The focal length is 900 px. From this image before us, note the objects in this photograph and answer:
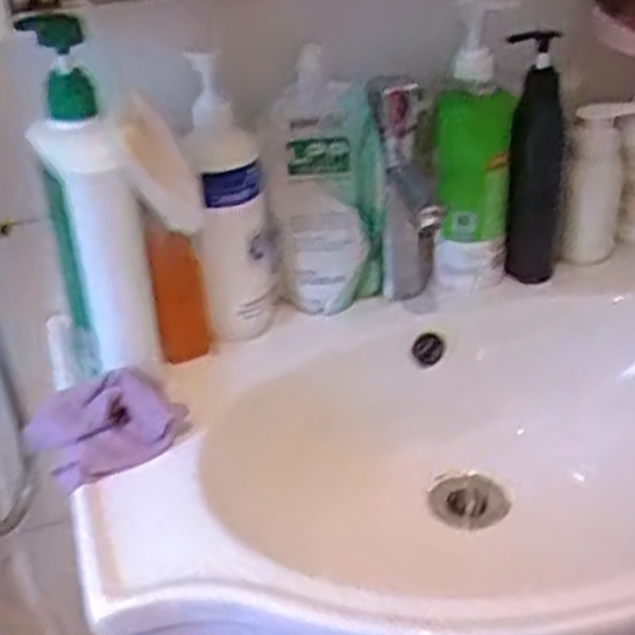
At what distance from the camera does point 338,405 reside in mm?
809

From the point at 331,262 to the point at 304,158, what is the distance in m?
0.101

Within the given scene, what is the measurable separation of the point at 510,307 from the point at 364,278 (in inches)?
5.37

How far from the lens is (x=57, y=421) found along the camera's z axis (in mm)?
679

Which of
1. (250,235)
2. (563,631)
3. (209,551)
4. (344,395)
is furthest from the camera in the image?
(344,395)

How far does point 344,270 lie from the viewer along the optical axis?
793 millimetres

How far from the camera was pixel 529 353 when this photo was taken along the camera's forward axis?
0.807 meters

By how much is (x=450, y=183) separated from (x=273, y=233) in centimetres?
22.4

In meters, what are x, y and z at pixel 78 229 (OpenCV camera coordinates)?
(-0.167, -0.061, 0.628)

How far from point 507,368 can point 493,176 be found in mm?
169

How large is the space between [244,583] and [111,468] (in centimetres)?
14.5

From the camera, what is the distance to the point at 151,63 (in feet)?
2.203

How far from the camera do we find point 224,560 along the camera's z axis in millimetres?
561

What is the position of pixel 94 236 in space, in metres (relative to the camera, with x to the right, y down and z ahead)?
(-0.156, -0.057, 0.629)

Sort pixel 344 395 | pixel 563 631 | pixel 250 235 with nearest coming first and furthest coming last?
1. pixel 563 631
2. pixel 250 235
3. pixel 344 395

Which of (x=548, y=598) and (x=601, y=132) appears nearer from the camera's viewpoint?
(x=548, y=598)

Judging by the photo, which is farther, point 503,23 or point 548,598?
point 503,23

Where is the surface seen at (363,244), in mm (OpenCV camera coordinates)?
(40, -63, 786)

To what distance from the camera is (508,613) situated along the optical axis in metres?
0.519

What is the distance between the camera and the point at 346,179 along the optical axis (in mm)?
753

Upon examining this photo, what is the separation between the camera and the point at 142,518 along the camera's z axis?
583 mm

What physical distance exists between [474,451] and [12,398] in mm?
423
